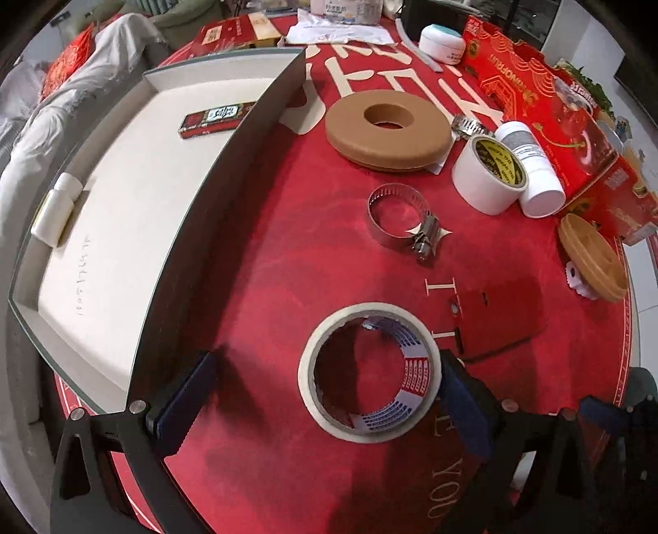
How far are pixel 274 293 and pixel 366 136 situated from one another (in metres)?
0.103

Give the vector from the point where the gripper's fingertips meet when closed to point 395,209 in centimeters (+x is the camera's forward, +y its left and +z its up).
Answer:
(0.6, -4.1, 7.5)

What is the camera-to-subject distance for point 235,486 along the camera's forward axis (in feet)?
0.297

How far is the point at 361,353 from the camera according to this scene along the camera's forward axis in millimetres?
113

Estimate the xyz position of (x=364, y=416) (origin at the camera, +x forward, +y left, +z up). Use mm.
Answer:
(100, -19, -61)

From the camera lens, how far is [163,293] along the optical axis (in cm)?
9.0

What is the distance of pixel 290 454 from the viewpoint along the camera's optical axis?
0.098m

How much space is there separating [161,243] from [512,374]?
8.50 inches

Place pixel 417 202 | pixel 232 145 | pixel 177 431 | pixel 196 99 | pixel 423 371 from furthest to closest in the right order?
1. pixel 196 99
2. pixel 417 202
3. pixel 232 145
4. pixel 423 371
5. pixel 177 431

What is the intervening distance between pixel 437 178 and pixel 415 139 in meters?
0.032

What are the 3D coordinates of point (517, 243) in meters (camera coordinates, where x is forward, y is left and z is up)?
(0.131, -0.129, 0.025)

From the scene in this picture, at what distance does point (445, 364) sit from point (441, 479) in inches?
2.74

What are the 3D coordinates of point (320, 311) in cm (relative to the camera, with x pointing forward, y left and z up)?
(11.9, 0.1, -1.4)

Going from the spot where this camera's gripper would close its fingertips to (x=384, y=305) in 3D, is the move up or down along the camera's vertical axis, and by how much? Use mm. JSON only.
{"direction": "up", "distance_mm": 26}

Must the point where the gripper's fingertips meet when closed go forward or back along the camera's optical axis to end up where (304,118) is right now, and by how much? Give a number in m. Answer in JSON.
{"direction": "forward", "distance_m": 0.031}

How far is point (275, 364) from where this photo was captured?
0.364ft

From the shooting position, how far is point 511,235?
5.22 inches

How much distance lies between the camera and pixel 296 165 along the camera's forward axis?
0.478ft

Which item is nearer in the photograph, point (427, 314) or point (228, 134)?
point (427, 314)

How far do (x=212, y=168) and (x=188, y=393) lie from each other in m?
0.098

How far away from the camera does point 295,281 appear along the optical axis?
123 millimetres

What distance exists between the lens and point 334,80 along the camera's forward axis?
7.17 inches

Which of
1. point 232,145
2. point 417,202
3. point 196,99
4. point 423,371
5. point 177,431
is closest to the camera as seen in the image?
point 177,431

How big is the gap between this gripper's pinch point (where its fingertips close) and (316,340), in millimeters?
47

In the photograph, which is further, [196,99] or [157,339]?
[196,99]

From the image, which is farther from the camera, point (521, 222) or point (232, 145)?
point (521, 222)

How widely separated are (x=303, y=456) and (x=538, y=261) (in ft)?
0.612
